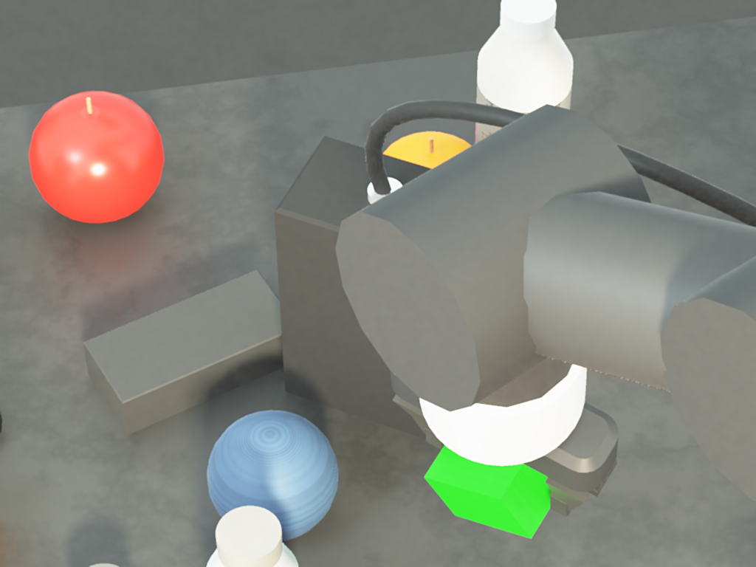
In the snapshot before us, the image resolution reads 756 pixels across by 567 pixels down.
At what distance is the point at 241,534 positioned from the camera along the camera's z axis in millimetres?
1003

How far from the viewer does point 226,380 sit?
1.19 meters

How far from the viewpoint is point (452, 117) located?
1.01 meters

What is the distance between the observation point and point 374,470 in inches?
45.71

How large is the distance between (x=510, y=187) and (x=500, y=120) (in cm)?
16.3

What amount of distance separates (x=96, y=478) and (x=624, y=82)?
431mm

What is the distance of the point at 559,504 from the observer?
103.0cm

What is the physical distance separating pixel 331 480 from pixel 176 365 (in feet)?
0.40

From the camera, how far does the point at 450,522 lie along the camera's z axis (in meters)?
1.14

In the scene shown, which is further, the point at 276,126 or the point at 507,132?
the point at 276,126

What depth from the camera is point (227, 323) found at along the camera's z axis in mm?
1194

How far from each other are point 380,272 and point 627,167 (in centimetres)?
10.4

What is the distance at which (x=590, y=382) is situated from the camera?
1201mm

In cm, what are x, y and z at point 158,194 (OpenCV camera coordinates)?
(-13.0, -5.3, 130.2)

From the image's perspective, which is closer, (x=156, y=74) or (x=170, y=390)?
(x=170, y=390)

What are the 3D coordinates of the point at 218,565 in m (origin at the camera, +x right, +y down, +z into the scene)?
(-0.073, 0.130, 1.013)

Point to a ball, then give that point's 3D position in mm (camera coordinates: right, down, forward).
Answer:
(275, 469), at (-51, 92, 1085)
